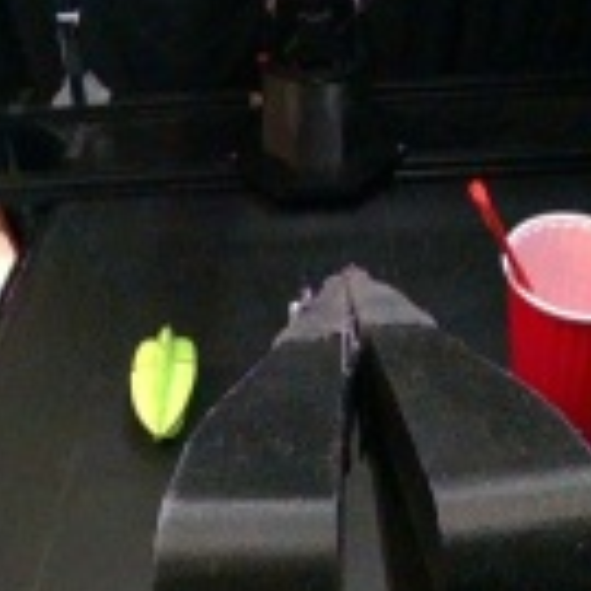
1. Work out how far point (x=413, y=238) is from the camera's viewpoint.
a: 96.9 inches b: 27.3 inches c: 63.5 inches d: 41.6 inches
b
2. If I'm looking through this camera, how far away is point (x=146, y=553)?
a: 8.4 inches b: 18.2 inches
b
3. How far away from the viewer does point (x=269, y=120) sit?
a: 55.5 inches b: 28.8 inches
b
4. Where along the depth axis is point (x=76, y=15), counting from the camera?
a: 47.7 inches b: 32.6 inches c: 69.7 inches
b
5. distance from camera to point (x=304, y=155)?
a: 58.4 inches b: 121.2 inches c: 28.2 inches d: 251.3 inches
c
6. Of point (x=348, y=54) and point (x=295, y=474), which one is farther from the camera?
a: point (x=295, y=474) b: point (x=348, y=54)
b
